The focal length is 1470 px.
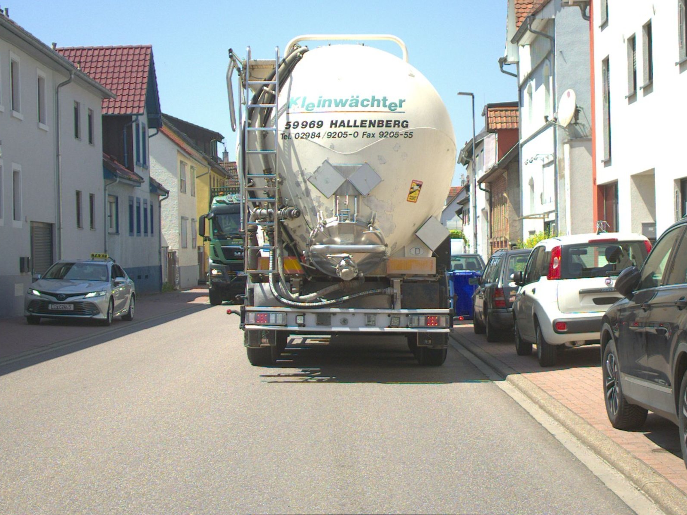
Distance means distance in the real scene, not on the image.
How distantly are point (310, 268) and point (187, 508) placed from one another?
814 centimetres

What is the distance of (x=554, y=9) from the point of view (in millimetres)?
37851

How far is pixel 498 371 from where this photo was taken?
18018mm

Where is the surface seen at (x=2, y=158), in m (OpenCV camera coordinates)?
(-7.75, -2.23, 33.47)

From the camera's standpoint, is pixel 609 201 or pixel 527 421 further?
pixel 609 201

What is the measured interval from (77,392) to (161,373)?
2329 mm

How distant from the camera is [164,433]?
11.7 m

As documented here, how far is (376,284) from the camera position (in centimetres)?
1856

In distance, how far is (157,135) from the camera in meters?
59.5

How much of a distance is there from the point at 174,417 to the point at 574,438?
11.9 ft

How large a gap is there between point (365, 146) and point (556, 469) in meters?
6.56

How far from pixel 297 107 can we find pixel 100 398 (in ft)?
12.3

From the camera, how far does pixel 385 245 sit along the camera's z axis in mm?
15874

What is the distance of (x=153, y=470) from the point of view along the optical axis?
9.75 m

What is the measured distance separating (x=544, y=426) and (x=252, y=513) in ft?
14.8

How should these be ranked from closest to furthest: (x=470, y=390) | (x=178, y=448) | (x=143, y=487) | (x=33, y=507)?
(x=33, y=507) < (x=143, y=487) < (x=178, y=448) < (x=470, y=390)

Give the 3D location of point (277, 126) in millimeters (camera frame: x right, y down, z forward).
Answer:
(-718, -1411, 15985)

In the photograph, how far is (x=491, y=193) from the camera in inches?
2711

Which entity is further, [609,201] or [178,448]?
[609,201]

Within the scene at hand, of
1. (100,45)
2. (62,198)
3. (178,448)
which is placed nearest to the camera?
(178,448)

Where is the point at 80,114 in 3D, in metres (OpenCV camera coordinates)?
(-7.69, -4.17, 43.10)

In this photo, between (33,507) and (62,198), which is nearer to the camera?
(33,507)

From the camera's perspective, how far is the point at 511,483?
9233mm
